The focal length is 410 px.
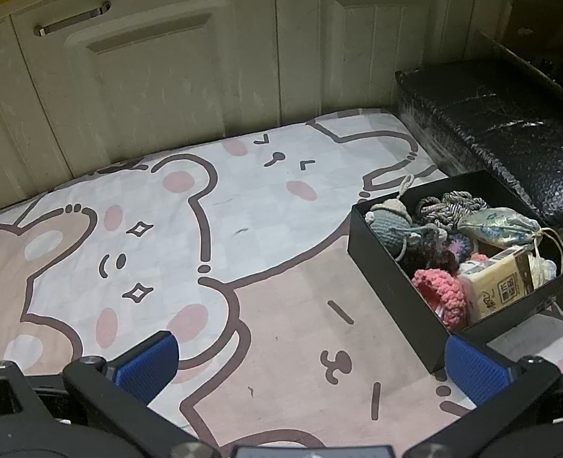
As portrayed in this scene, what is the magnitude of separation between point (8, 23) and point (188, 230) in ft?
1.24

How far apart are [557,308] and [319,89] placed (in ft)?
1.57

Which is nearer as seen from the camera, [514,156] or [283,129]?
[514,156]

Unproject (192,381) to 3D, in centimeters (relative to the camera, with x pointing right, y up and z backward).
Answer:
(-8.7, -14.6, -36.5)

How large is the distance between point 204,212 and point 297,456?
478 mm

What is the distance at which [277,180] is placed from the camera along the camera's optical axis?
1.846 ft

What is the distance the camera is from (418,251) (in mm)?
390

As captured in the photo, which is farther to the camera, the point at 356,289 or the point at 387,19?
the point at 387,19

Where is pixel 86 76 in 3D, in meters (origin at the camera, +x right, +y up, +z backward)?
(-0.273, 0.212, -0.490)

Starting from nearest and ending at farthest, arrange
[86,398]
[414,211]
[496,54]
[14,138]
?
[86,398] → [414,211] → [14,138] → [496,54]

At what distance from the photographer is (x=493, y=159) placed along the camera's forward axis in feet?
1.53

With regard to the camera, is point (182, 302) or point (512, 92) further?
point (512, 92)

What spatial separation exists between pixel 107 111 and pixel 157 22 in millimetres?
152

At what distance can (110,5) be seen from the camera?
0.43m

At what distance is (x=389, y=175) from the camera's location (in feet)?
1.83

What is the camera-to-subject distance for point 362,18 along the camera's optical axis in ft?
1.81

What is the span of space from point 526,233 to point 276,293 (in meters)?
0.27

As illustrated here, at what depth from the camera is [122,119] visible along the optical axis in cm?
55.8

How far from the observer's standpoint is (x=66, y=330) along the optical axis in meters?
0.41

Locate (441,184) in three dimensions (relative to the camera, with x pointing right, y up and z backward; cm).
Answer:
(18.8, 5.4, -45.3)

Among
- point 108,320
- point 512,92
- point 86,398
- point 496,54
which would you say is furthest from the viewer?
point 496,54

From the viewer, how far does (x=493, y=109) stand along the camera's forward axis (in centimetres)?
52.5

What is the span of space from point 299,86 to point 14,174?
48.2 cm
